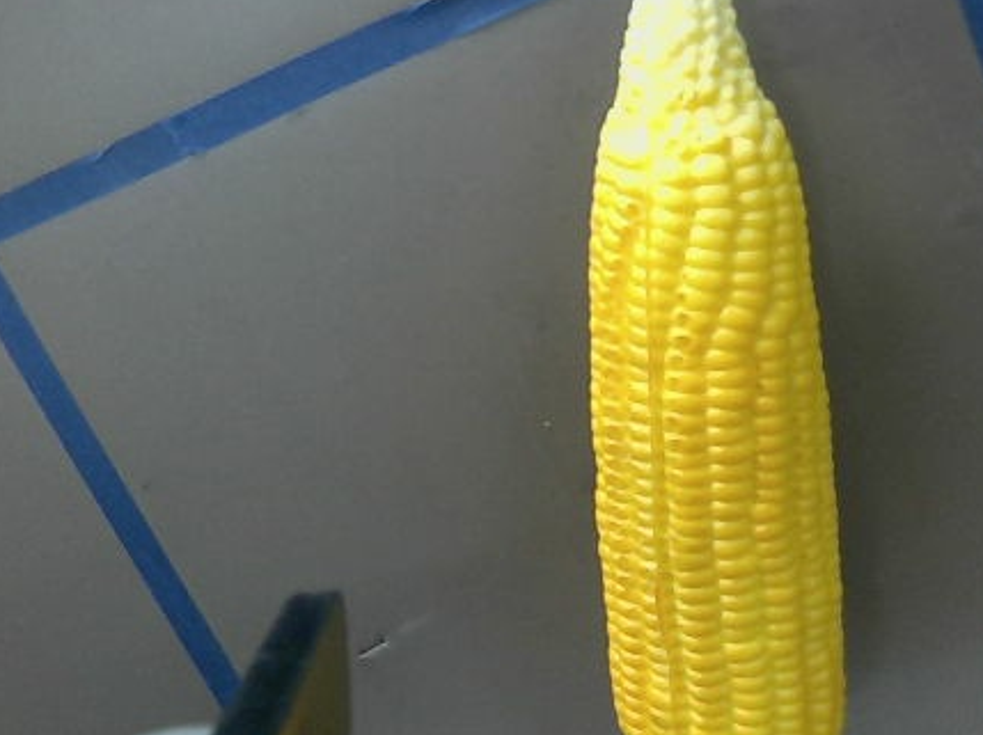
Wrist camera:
Query: State the lateral offset of the corn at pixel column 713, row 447 with respect to the gripper tips.
Result: Right by 0.5 inches
Query: Distance the end effector must still advance to draw level with the corn?
Result: Roughly 1.7 inches
